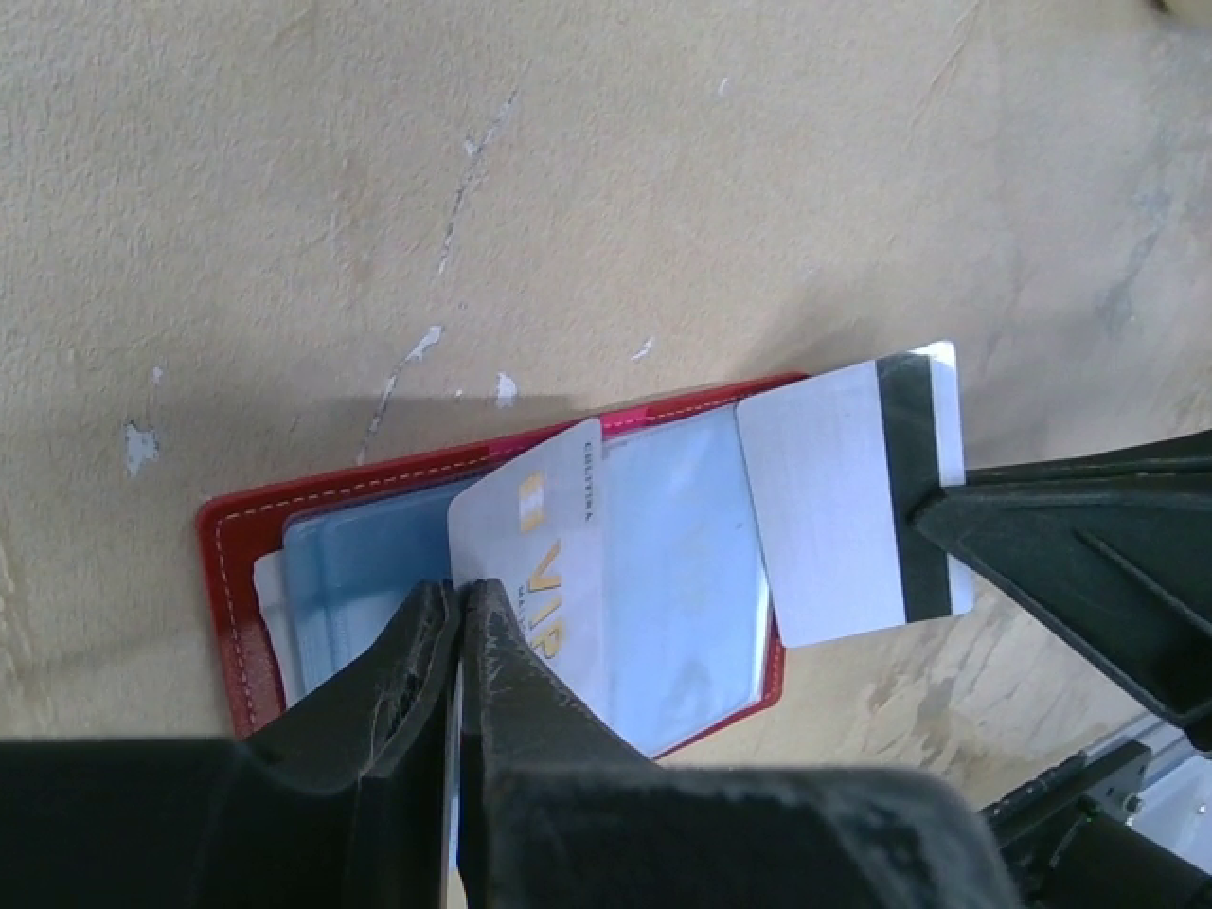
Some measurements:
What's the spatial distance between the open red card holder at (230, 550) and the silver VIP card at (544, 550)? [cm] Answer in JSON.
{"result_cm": 6.3}
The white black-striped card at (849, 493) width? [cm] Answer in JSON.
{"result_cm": 5.3}
